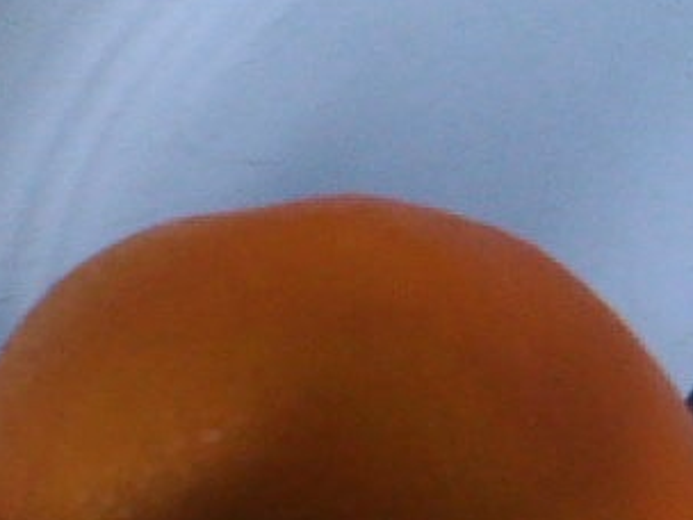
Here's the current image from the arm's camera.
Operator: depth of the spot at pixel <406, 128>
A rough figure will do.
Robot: 0.20 metres
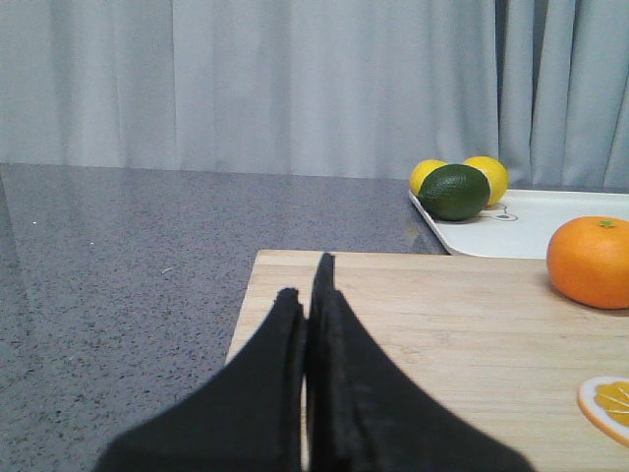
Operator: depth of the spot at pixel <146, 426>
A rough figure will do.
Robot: 0.06 metres
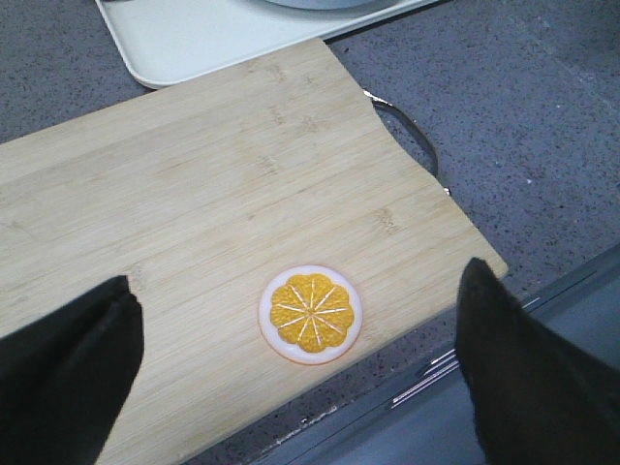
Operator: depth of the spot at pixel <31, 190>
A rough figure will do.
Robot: 0.31 metres
